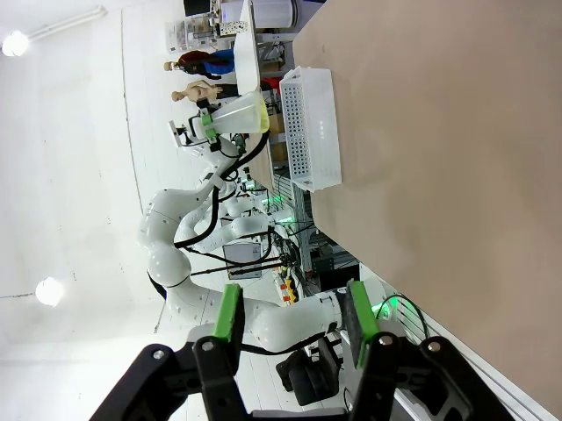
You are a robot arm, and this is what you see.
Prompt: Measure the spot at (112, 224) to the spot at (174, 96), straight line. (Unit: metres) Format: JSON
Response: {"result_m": 2.07}

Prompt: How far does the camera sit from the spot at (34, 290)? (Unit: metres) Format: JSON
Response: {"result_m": 4.11}

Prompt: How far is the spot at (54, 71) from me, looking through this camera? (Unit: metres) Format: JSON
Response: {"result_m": 3.56}

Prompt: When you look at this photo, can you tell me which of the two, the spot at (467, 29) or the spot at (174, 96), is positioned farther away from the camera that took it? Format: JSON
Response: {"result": "spot at (174, 96)"}

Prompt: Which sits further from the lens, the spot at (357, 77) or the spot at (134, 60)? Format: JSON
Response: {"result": "spot at (134, 60)"}

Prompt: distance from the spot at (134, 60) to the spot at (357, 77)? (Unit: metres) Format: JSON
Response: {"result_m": 4.50}

